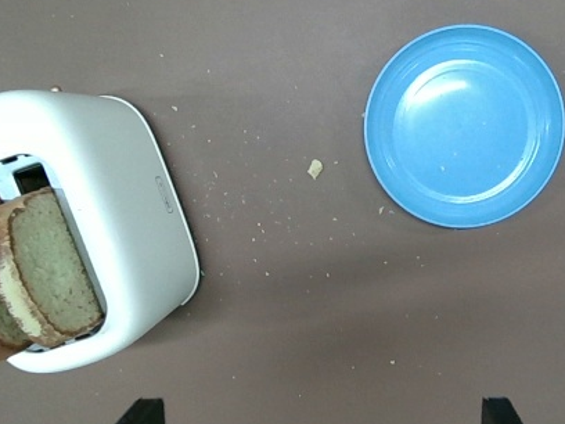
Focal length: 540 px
Query: Is nudging the toaster to the right in the camera frame the way to close the gap between it and the gripper?
Result: yes
Query: Before grasping, the arm should get the toaster into the image centre. Should the camera yaw right or left?
Result: left
Query: To push the blue plate at x=463, y=118 aside, should the gripper travel along the right or left part of the frame?
Result: right
